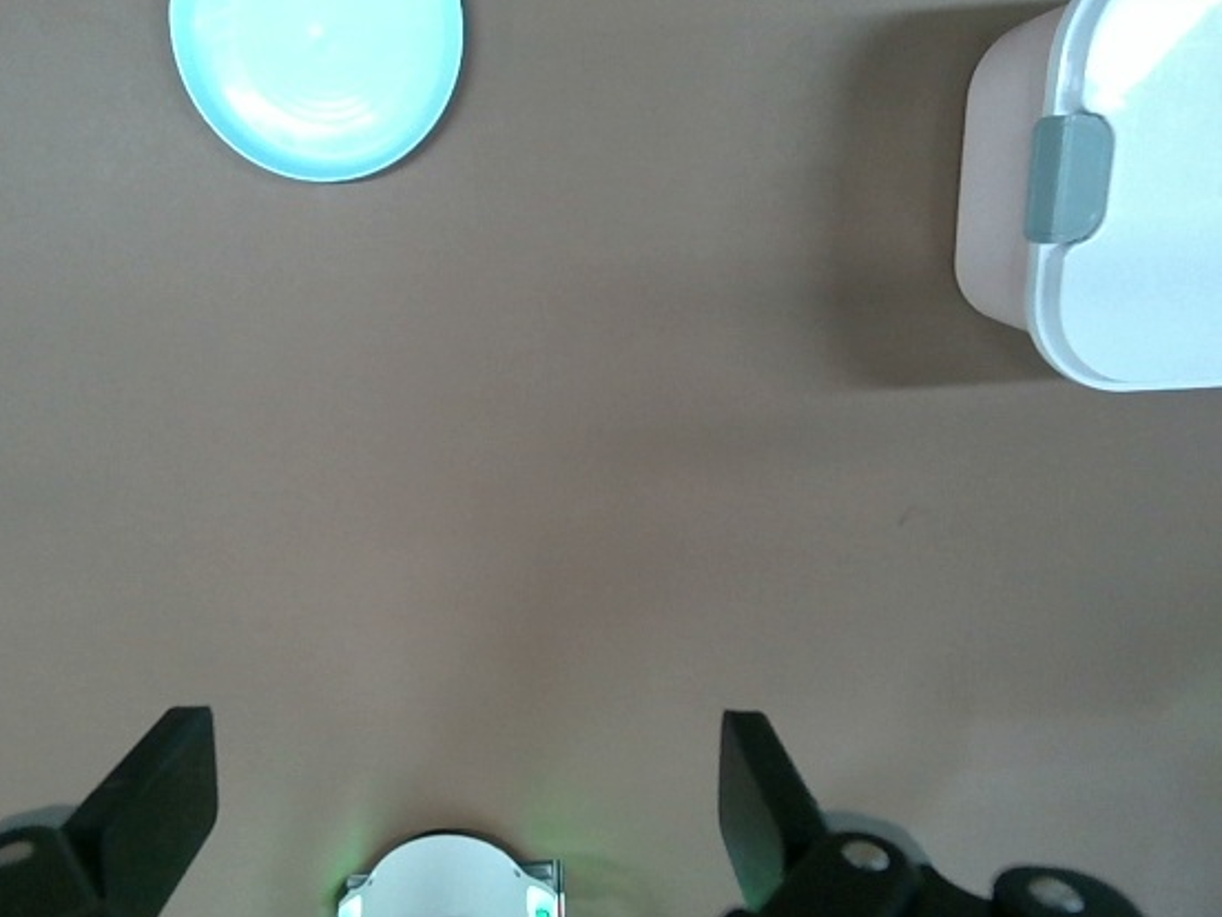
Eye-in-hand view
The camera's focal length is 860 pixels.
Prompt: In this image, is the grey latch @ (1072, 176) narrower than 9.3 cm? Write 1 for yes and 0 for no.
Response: 1

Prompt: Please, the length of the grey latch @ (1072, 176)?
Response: Approximately 6.6 cm

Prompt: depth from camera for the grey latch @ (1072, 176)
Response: Approximately 44.6 cm

